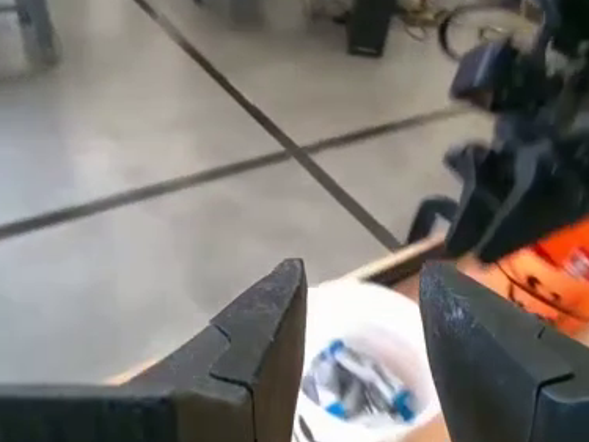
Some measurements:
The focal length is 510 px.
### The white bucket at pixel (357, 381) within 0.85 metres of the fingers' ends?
yes

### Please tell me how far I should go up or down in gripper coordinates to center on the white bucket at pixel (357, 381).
down 0.276 metres

